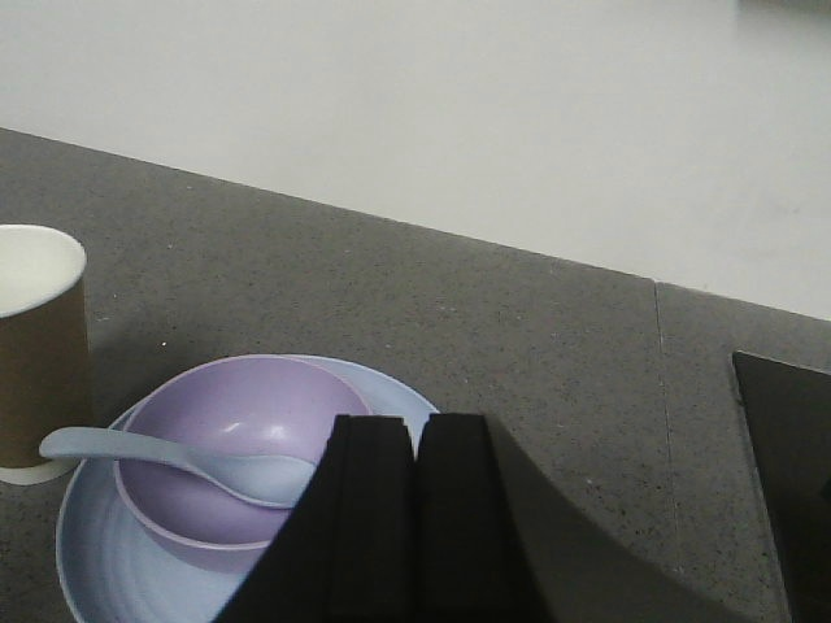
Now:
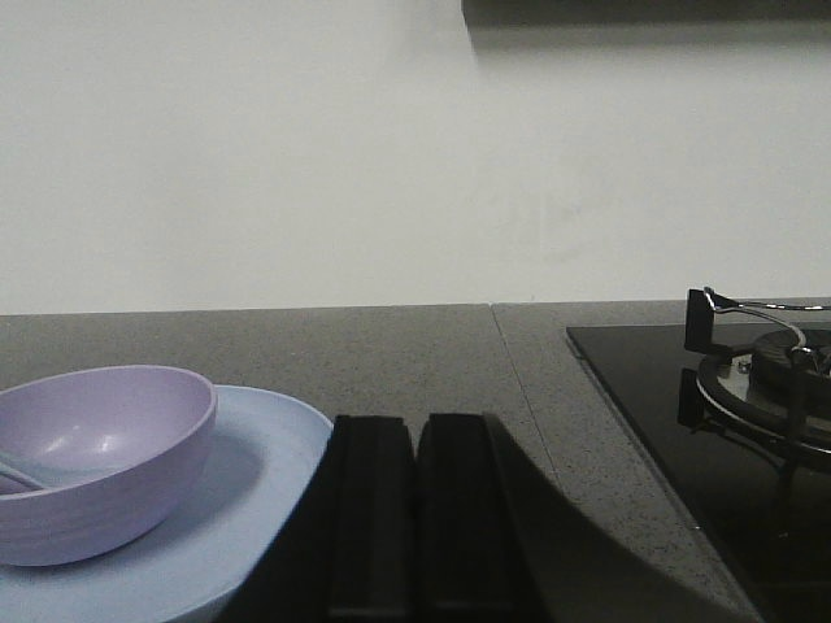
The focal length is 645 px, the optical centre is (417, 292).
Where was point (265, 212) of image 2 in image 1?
[444, 132]
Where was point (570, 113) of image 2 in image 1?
out of view
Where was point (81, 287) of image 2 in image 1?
[254, 161]
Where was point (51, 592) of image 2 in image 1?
[219, 595]
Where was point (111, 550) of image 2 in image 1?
hidden
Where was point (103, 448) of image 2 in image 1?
[272, 433]
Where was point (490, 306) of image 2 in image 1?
[654, 285]
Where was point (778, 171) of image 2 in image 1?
out of view
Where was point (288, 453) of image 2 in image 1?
hidden
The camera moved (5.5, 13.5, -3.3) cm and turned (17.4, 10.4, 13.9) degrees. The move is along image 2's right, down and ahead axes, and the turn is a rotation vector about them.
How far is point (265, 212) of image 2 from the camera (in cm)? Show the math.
Match in image 1: (444, 132)
Lens distortion: small
Corrected for the turn = (444, 132) rotated by (-17.4, -10.4, -13.9) degrees = (312, 341)
Parallax in y = 341 - 212 = 129 px
Pixels from centre = 341 - 292 = 49 px
Depth = (focal length * move down - pixels from centre * move ahead) / parallax = (645 * 13.5 - 49 * (-3.3)) / 129 = (8707.5 - (-161.7)) / 129 = 8869.2 / 129 = 68.8 cm
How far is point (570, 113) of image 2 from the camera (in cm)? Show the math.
Match in image 1: out of view, so can't triangulate
Estimated depth ≈ 66.4 cm
